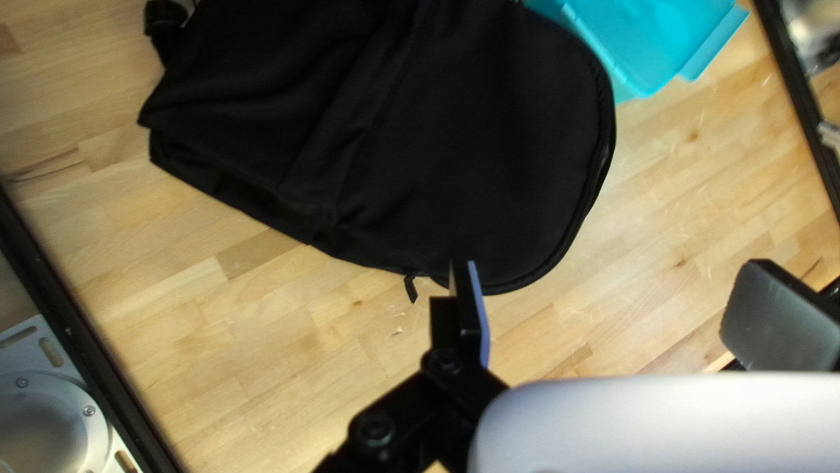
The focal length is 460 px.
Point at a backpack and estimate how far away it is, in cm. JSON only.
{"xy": [395, 124], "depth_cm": 39.3}
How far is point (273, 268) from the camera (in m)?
0.459
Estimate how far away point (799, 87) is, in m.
0.674
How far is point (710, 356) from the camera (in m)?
0.626
